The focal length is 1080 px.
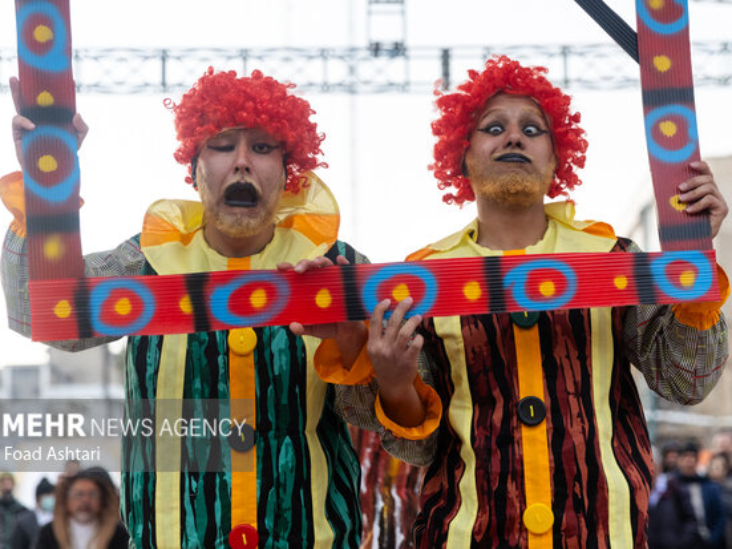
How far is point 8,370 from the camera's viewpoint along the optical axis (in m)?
26.6

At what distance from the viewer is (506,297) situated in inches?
97.6

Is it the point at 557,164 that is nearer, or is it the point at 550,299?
the point at 550,299

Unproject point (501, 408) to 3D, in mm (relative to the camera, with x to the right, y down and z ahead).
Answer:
(324, 321, 2573)

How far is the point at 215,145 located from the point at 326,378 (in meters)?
0.70

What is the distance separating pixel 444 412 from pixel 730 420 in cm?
2693

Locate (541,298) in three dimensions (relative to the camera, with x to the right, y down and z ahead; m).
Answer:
(0.41, 0.06, 2.49)

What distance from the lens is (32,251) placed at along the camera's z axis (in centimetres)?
243

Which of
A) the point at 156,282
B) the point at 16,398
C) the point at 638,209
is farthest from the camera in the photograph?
the point at 638,209

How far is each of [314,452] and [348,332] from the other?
0.37m

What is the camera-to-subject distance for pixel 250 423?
2640 mm

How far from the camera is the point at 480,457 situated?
8.36ft

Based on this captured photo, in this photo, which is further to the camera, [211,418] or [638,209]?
[638,209]

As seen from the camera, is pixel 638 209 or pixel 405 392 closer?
pixel 405 392

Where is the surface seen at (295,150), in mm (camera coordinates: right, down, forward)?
(-194, -340, 2968)

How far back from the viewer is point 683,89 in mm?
2550

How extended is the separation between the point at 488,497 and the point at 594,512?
247 millimetres

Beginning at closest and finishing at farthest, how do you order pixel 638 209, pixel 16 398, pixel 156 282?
1. pixel 156 282
2. pixel 16 398
3. pixel 638 209

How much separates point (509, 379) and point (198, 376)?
76 centimetres

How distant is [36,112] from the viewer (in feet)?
8.15

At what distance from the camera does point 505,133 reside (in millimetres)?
2803

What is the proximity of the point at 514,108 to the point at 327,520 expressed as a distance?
3.82 ft

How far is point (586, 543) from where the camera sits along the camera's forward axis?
2.47 m
